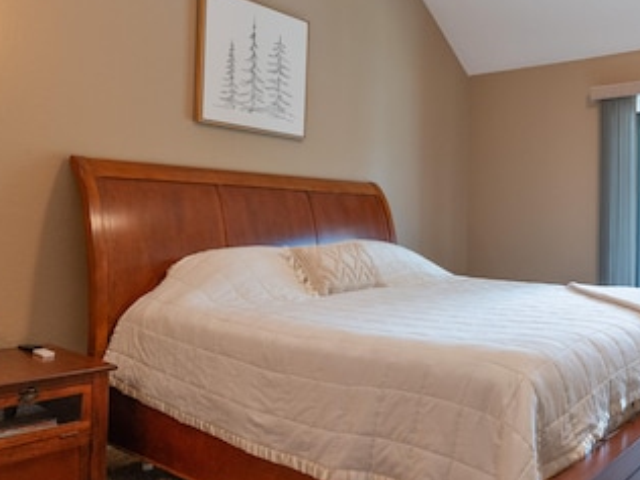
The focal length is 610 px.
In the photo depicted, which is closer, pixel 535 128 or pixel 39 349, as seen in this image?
pixel 39 349

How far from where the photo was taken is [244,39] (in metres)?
3.45

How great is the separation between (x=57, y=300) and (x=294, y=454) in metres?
1.51

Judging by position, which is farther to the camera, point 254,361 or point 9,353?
point 9,353

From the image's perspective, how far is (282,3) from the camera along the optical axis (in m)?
3.67

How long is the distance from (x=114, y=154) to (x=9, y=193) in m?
0.47

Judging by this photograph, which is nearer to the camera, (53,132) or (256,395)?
(256,395)

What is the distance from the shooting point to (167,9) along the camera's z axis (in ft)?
10.4

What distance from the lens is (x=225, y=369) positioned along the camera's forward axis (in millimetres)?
2193

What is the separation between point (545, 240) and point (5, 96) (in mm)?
3637

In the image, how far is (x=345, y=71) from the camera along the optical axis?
4066 millimetres

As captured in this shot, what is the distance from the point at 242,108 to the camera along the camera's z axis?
347 centimetres

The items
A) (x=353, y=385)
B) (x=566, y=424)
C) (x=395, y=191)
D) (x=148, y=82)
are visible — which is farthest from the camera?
(x=395, y=191)

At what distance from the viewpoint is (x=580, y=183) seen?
14.5ft

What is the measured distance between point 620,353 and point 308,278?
159 cm

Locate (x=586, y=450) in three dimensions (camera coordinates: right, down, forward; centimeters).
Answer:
(69, 54, 151)

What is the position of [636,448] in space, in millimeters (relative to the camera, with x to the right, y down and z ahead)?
(877, 579, 1599)

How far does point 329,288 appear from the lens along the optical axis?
300cm

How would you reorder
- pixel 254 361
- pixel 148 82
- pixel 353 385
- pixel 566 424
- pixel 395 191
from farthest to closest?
pixel 395 191
pixel 148 82
pixel 254 361
pixel 353 385
pixel 566 424

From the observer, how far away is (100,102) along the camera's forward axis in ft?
9.84

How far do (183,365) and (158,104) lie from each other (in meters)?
1.41

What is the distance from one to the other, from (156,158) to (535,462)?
7.96 ft

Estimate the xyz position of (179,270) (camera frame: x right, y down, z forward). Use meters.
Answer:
(-0.60, 0.13, 2.86)
